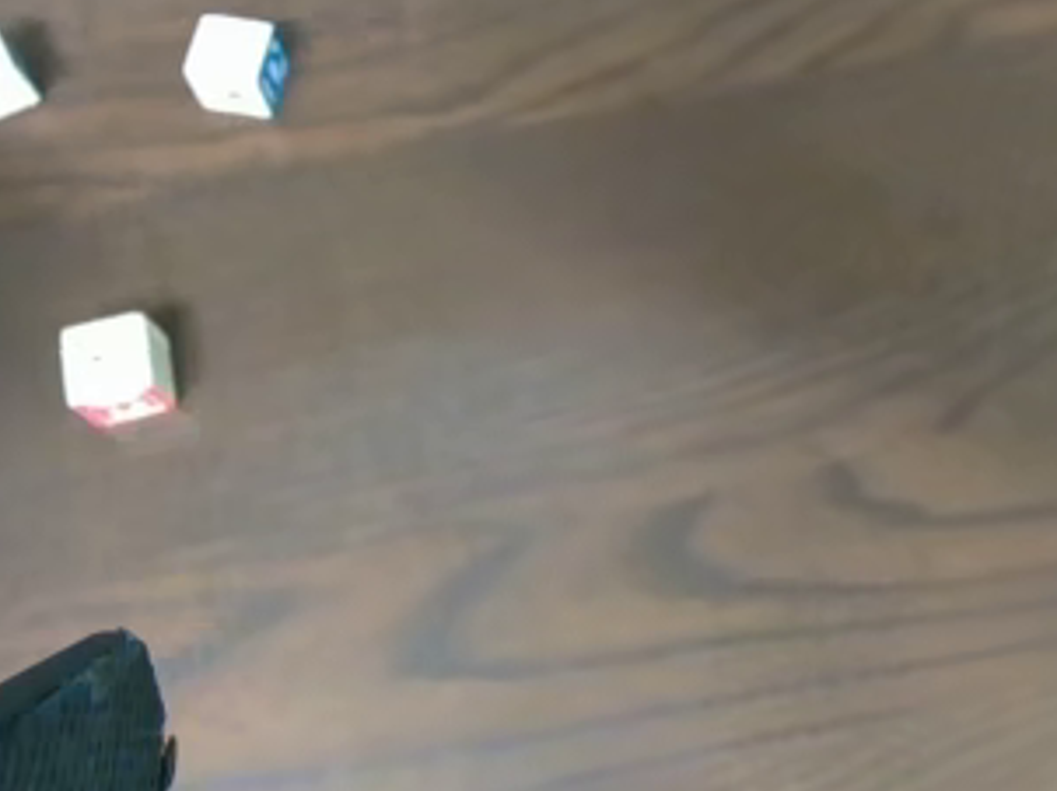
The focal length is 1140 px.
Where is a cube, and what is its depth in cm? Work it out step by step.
Position in the image: (117, 358)
Opposite edges: (108, 319), (126, 426)
Apparent span = √((126 − 108)² + (426 − 319)²) = 109 px
Actual span ≈ 4.2 cm
Depth = focal length × actual span / apparent span = 1140 × 4.2 / 109 = 43.9 cm
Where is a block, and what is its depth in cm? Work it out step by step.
Position in the image: (239, 61)
Opposite edges: (227, 113), (246, 20)
Apparent span = √((246 − 227)² + (113 − 20)²) = 95 px
Actual span ≈ 4.1 cm
Depth = focal length × actual span / apparent span = 1140 × 4.1 / 95 = 49.2 cm
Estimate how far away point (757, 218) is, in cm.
49.5
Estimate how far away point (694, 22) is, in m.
0.532
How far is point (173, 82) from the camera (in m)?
0.499
